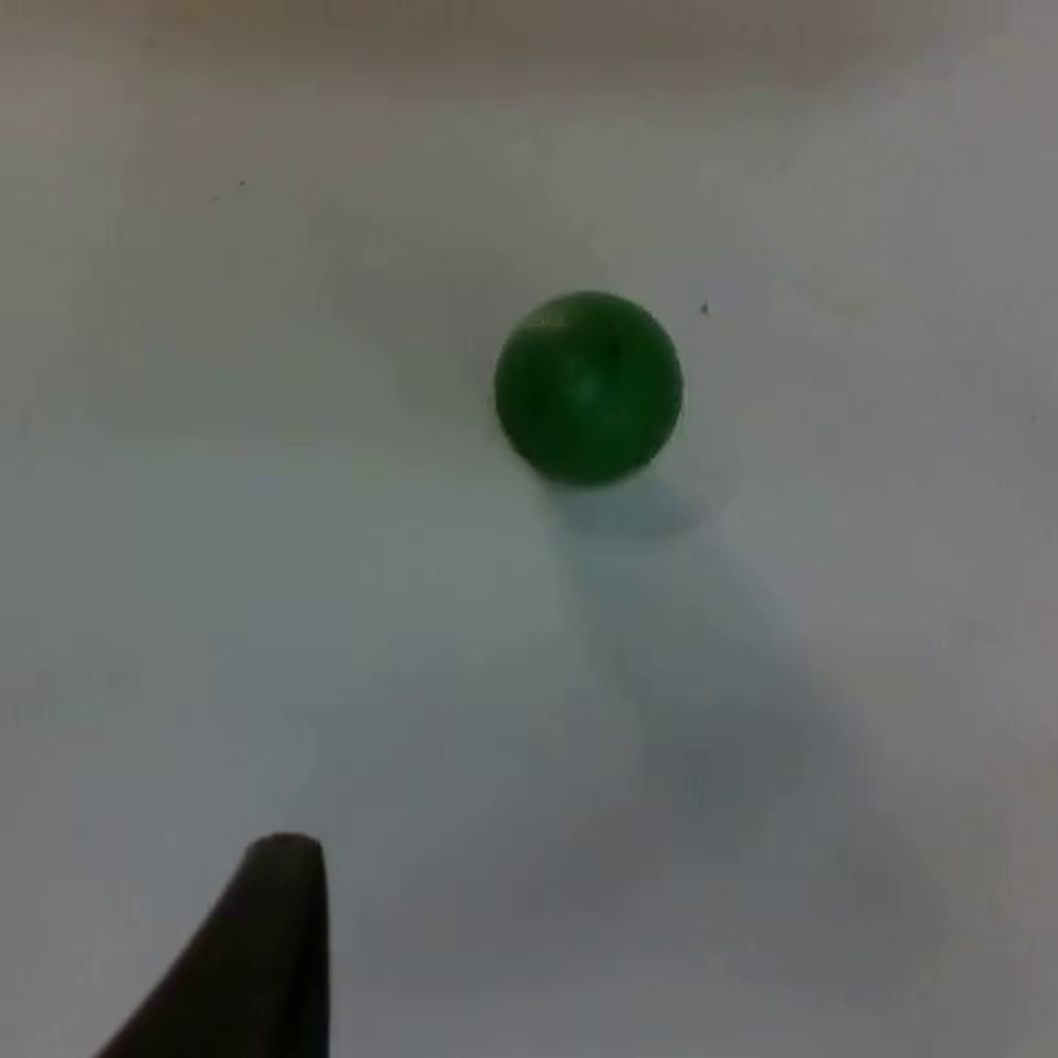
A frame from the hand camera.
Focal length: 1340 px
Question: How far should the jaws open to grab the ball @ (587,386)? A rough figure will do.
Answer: 5cm

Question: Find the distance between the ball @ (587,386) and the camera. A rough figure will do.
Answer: 31cm

